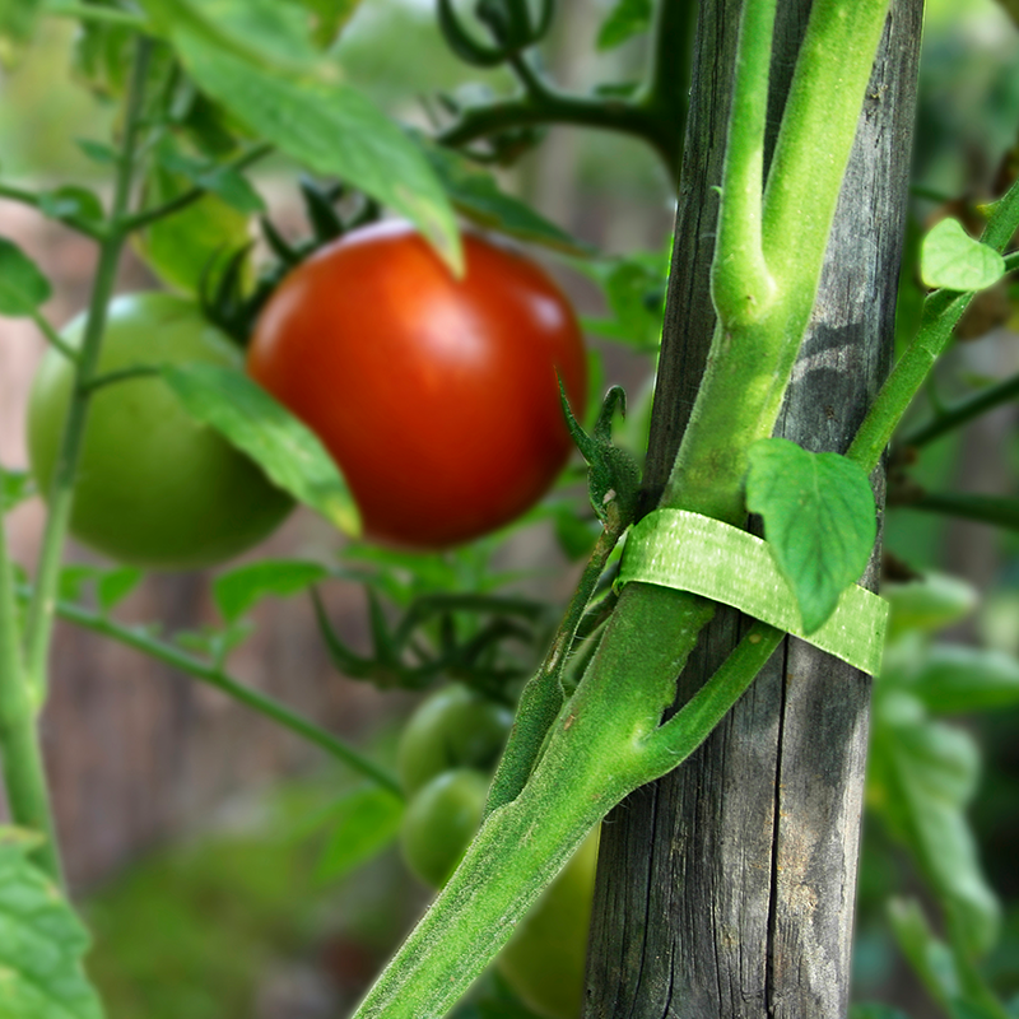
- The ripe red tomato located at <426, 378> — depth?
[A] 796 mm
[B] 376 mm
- [B]
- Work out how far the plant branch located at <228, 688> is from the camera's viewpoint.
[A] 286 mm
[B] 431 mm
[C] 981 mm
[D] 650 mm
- [B]
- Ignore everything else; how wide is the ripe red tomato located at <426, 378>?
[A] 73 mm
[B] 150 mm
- [A]
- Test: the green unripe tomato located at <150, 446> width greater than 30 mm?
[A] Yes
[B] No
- [A]
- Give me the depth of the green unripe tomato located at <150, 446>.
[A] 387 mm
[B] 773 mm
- [A]
